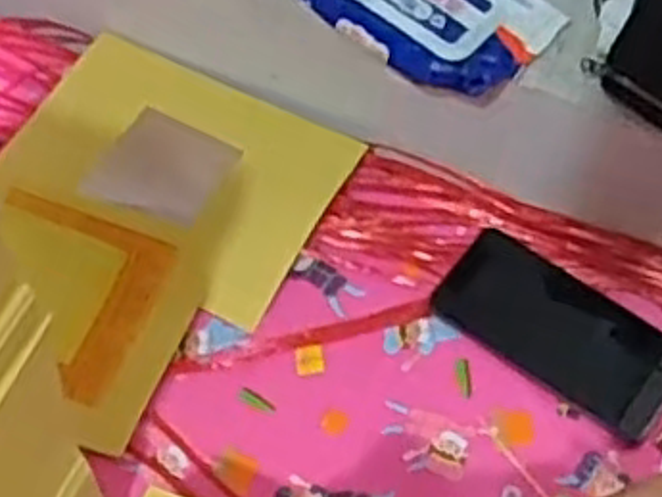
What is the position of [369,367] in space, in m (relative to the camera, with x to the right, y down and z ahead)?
(0.026, 0.079, 0.739)

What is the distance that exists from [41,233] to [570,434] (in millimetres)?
384

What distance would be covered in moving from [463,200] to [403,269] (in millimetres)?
65

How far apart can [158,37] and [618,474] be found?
45.4cm

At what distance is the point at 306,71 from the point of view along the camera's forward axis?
2.558ft

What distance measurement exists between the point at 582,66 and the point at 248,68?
0.828ft

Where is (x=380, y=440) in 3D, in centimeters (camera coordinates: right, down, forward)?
(3.2, 12.2, 70.8)

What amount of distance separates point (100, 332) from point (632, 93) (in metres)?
0.38

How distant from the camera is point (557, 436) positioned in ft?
2.29

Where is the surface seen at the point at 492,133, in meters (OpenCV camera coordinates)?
(0.106, -0.075, 0.738)

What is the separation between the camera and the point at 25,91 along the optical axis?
87.3cm

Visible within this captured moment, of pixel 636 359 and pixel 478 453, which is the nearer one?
pixel 478 453

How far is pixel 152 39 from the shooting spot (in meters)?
0.85

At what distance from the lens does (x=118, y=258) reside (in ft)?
2.53

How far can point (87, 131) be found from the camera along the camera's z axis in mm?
832

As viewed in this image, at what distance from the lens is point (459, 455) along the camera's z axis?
0.70 metres

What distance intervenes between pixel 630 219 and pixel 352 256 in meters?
0.19

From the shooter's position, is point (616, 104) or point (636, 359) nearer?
point (616, 104)

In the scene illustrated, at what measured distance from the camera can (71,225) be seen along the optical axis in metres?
0.79

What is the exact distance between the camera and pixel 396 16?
69.3 centimetres
